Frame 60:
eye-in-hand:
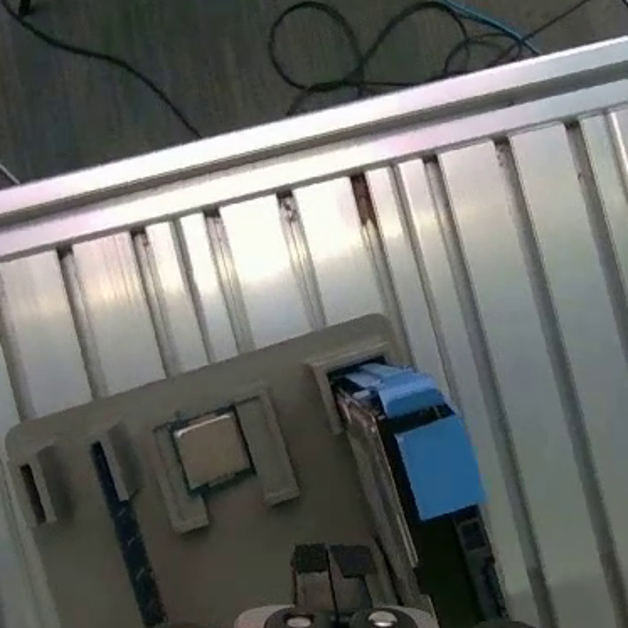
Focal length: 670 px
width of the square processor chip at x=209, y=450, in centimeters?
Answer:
roughly 3.2 centimetres
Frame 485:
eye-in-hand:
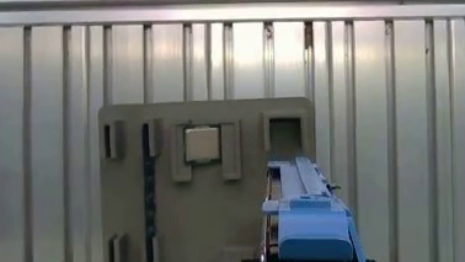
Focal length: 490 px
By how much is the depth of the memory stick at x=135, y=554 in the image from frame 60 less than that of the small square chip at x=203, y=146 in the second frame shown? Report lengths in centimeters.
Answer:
13.8 centimetres
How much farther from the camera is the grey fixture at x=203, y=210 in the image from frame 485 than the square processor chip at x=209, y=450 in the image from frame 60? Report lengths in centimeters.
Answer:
13.8 centimetres
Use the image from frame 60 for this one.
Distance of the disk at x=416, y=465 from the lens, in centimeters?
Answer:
roughly 19.2 centimetres
